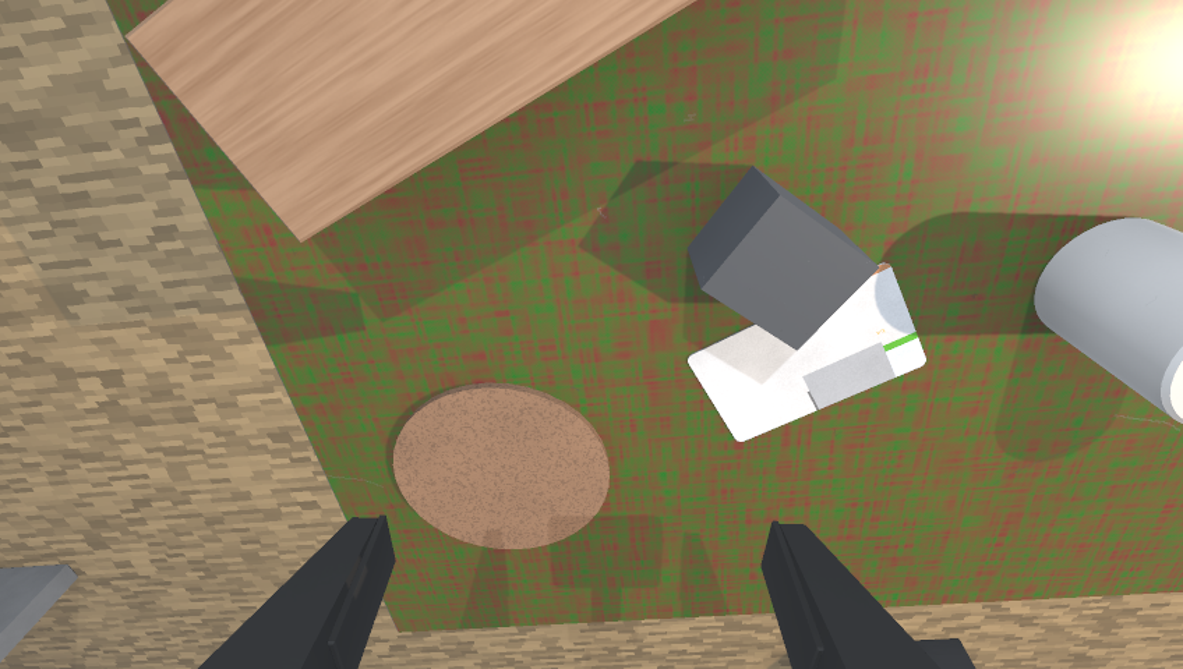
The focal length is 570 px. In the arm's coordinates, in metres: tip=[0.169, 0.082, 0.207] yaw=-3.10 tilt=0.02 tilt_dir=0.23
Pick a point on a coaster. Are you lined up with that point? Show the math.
Coaster: pixel (501, 466)
Going straight down, the gripper lands at: (590, 306)
Gap right in the image ≈ -0.040 m
Gap up in the image ≈ -0.084 m
Image right, in the arm's axes = (cos(yaw), sin(yaw)) = (cos(-3.10), sin(-3.10)) = (-0.999, -0.042)
Image up, in the arm's axes = (-sin(yaw), cos(yaw)) = (0.042, -0.999)
Move = gap right × image right + gap up × image up = -0.040 × (-0.999, -0.042) + (-0.084) × (0.042, -0.999) = (0.036, 0.086) m
New position = tip + move = (0.169, 0.082) + (0.036, 0.086) = (0.205, 0.168) m
Distance to move = √(0.036² + 0.086²) = 0.093 m
Lined up (within 0.02 m)? 0.093 ≥ 0.02, so no
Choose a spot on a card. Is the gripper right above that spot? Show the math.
Card: pixel (816, 374)
Going straight down, the gripper lands at: (590, 306)
Gap right in the image ≈ 0.097 m
Gap up in the image ≈ -0.029 m
Image right, in the arm's axes = (cos(yaw), sin(yaw)) = (cos(-3.10), sin(-3.10)) = (-0.999, -0.042)
Image up, in the arm's axes = (-sin(yaw), cos(yaw)) = (0.042, -0.999)
Move = gap right × image right + gap up × image up = 0.097 × (-0.999, -0.042) + (-0.029) × (0.042, -0.999) = (-0.098, 0.025) m
New position = tip + move = (0.169, 0.082) + (-0.098, 0.025) = (0.071, 0.107) m
Distance to move = √((-0.098)² + 0.025²) = 0.101 m
Lined up (within 0.02 m)? 0.101 ≥ 0.02, so no
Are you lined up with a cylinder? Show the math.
Cylinder: pixel (1122, 304)
Going straight down, the gripper lands at: (590, 306)
Gap right in the image ≈ 0.172 m
Gap up in the image ≈ 0.026 m
Image right, in the arm's axes = (cos(yaw), sin(yaw)) = (cos(-3.10), sin(-3.10)) = (-0.999, -0.042)
Image up, in the arm's axes = (-sin(yaw), cos(yaw)) = (0.042, -0.999)
Move = gap right × image right + gap up × image up = 0.172 × (-0.999, -0.042) + 0.026 × (0.042, -0.999) = (-0.171, -0.033) m
New position = tip + move = (0.169, 0.082) + (-0.171, -0.033) = (-0.002, 0.049) m
Distance to move = √((-0.171)² + (-0.033)²) = 0.174 m
Lined up (within 0.02 m)? 0.174 ≥ 0.02, so no
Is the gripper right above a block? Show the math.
Block: pixel (777, 259)
Going straight down, the gripper lands at: (590, 306)
Gap right in the image ≈ 0.059 m
Gap up in the image ≈ 0.037 m
Image right, in the arm's axes = (cos(yaw), sin(yaw)) = (cos(-3.10), sin(-3.10)) = (-0.999, -0.042)
Image up, in the arm's axes = (-sin(yaw), cos(yaw)) = (0.042, -0.999)
Move = gap right × image right + gap up × image up = 0.059 × (-0.999, -0.042) + 0.037 × (0.042, -0.999) = (-0.057, -0.039) m
New position = tip + move = (0.169, 0.082) + (-0.057, -0.039) = (0.112, 0.043) m
Distance to move = √((-0.057)² + (-0.039)²) = 0.069 m
Lined up (within 0.02 m)? 0.069 ≥ 0.02, so no
